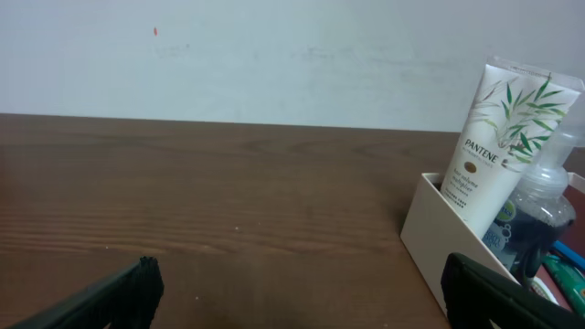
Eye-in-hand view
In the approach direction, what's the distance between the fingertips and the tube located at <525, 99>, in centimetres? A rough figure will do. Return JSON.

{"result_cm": 15}

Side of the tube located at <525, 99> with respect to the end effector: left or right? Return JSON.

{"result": "right"}

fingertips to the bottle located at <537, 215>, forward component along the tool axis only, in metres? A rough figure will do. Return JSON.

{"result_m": 0.14}

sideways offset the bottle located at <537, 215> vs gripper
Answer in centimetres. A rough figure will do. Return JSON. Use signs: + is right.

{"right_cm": 21}

